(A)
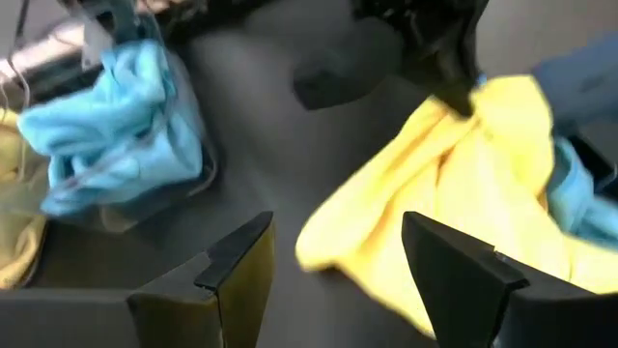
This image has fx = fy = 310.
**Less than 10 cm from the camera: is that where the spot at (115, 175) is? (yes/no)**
no

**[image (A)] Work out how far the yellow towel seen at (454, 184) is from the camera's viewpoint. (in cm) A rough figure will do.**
The depth is 22 cm.

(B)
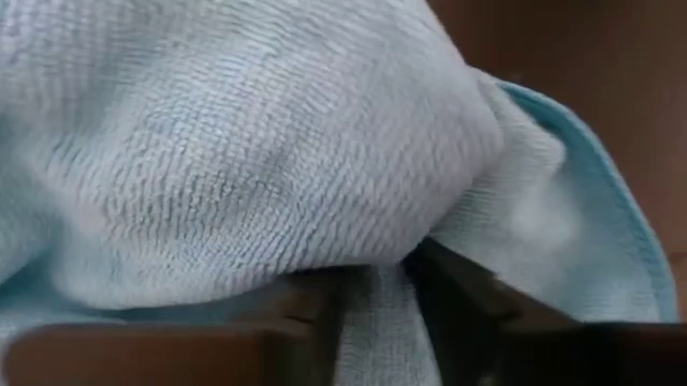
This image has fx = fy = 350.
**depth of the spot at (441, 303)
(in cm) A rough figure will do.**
The camera is 8 cm from the spot at (441, 303).

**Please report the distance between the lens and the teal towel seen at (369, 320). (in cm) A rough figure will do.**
That's 10 cm.

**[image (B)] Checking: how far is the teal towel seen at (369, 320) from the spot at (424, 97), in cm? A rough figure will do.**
6 cm

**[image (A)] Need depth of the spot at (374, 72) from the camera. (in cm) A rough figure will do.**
That's 15 cm.

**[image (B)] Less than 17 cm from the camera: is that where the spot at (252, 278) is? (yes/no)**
yes

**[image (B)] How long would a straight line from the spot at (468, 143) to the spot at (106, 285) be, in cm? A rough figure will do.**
Approximately 10 cm.

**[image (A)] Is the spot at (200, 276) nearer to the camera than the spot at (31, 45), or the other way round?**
That's the spot at (200, 276).

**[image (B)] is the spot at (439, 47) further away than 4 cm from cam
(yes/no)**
yes

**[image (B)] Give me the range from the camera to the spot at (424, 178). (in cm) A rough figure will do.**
8 cm from the camera.

